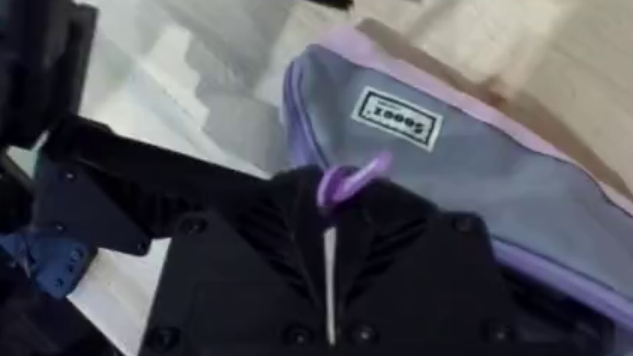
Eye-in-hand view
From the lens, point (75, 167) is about 23.1 cm away.
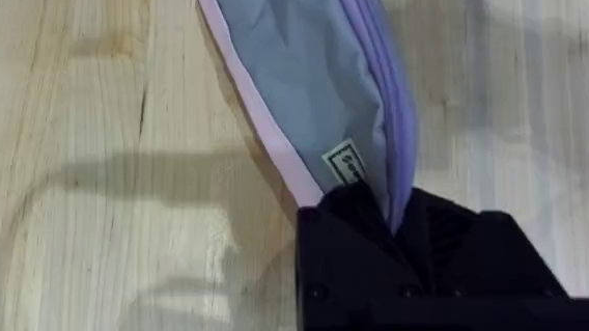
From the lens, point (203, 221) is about 23.7 cm away.
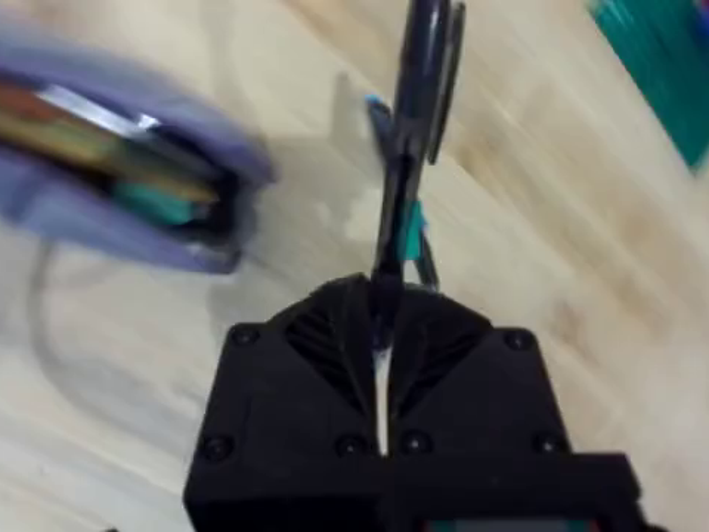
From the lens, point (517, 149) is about 37.6 cm away.
